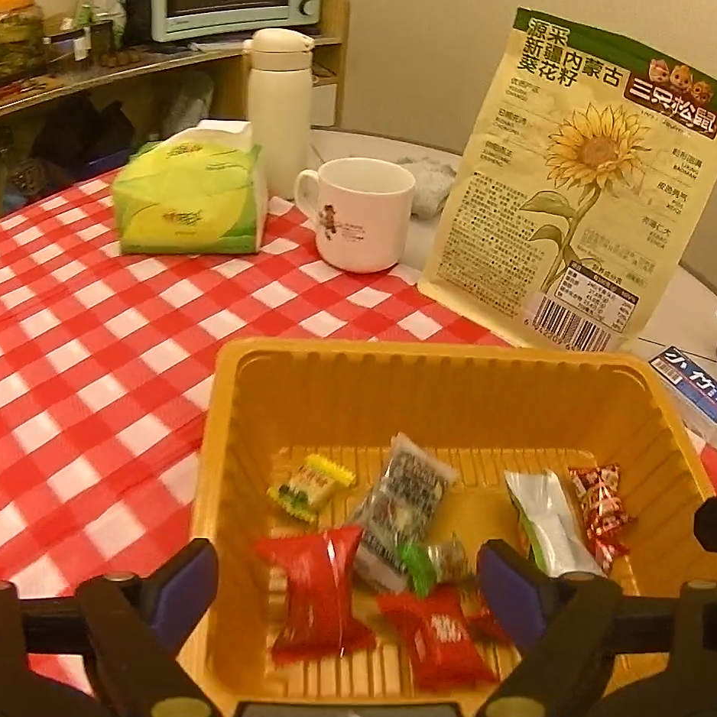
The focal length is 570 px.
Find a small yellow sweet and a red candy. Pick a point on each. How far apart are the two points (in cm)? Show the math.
Small yellow sweet: at (311, 487), depth ≈ 32.7 cm
Red candy: at (316, 590), depth ≈ 25.4 cm
Offset across the image ≈ 3.9 cm
Depth offset = 32.7 − 25.4 = 7.3 cm
Straight-line distance = √(offset across the image² + depth offset²) = √(3.9² + 7.3²) = 8.3 cm
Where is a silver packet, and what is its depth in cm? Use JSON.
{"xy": [552, 520], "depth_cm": 30.7}
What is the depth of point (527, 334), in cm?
45.2
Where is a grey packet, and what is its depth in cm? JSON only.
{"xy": [403, 504], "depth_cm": 30.7}
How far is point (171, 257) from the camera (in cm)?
50.6
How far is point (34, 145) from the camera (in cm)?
112.9
